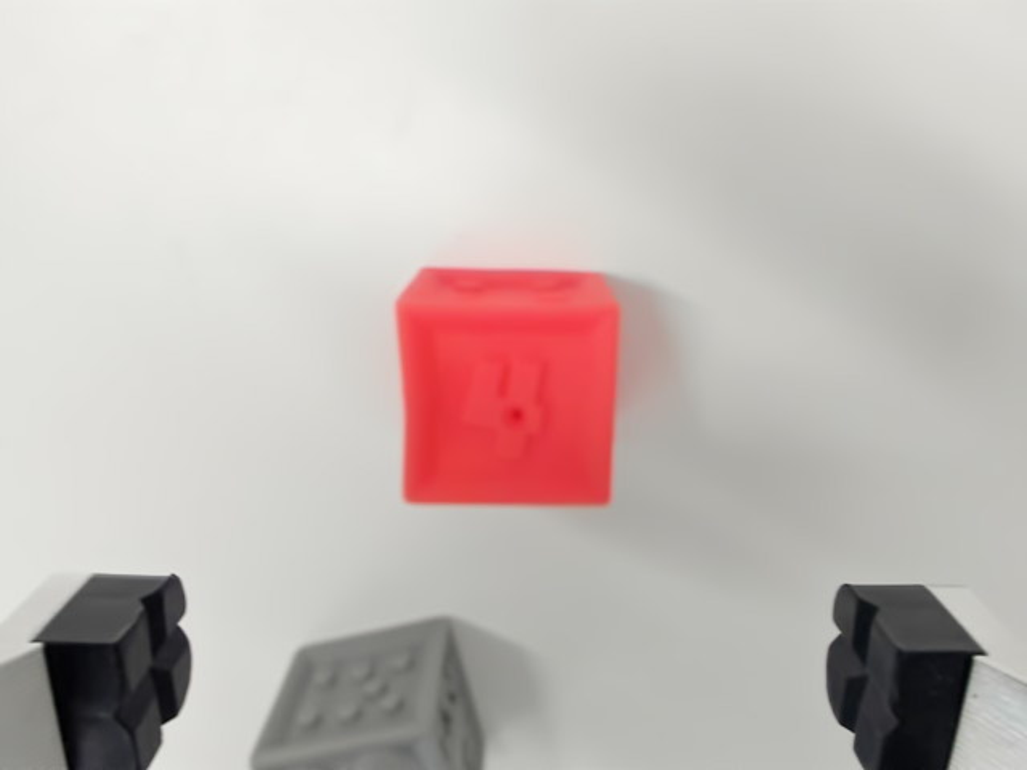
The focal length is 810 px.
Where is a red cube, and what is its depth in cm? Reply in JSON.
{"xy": [507, 348], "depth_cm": 19.9}
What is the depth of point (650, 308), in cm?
24.6
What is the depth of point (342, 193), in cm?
23.6
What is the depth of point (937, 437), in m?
0.258
